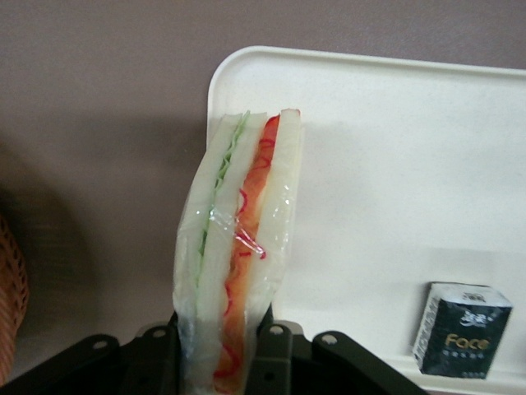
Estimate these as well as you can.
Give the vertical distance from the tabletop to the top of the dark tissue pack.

0.025 m

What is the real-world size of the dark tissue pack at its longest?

0.077 m

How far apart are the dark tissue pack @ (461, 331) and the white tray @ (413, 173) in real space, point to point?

0.130 m

